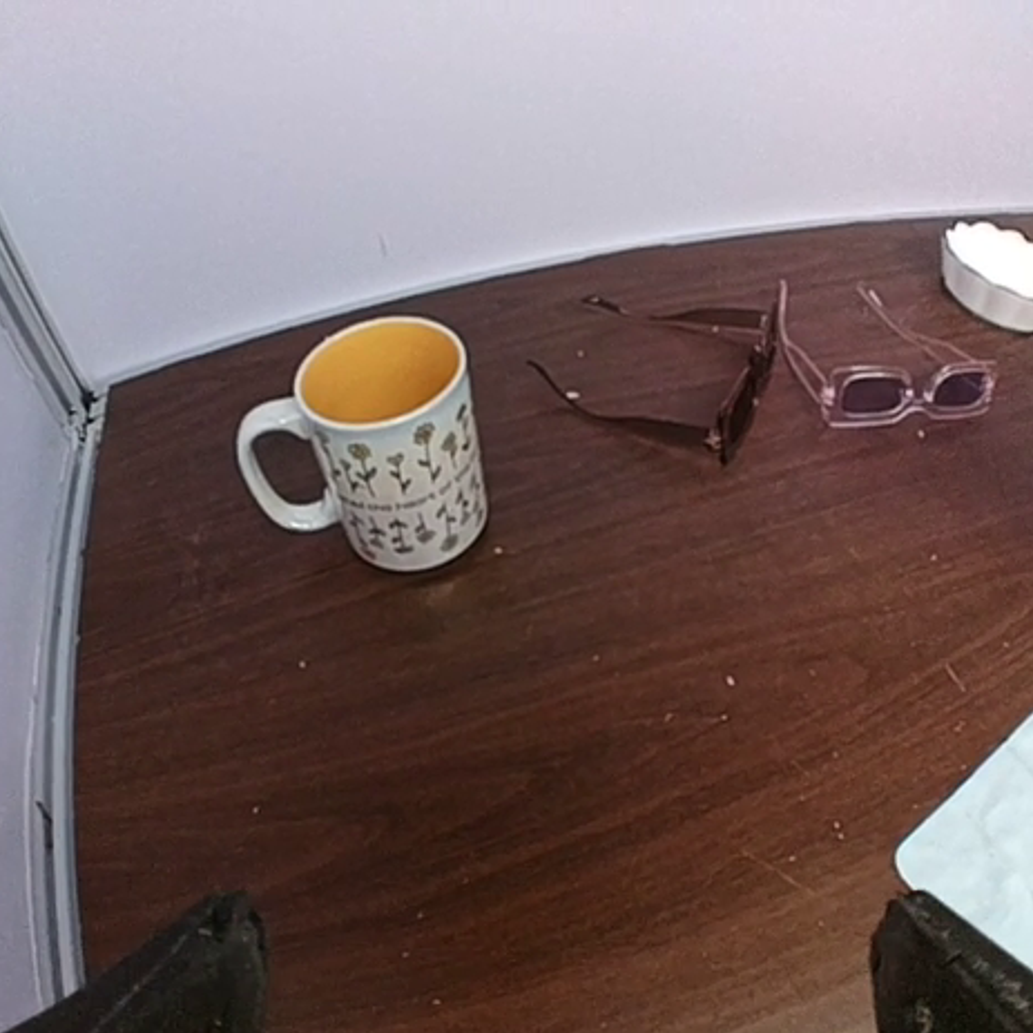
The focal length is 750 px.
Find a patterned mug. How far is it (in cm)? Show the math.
Location: (420, 520)
Opposite edges: (341, 333), (373, 562)
Span in the image = sqrt((373 - 341)^2 + (562 - 333)^2) = 231 px
True span ≈ 13.0 cm
Distance = focal length * true span / span in the image = 750 * 13.0 / 231 = 42.2 cm
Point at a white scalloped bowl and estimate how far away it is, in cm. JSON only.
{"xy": [991, 286], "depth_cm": 54.5}
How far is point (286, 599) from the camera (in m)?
0.42
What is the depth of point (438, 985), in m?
0.29
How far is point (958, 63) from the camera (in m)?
0.59
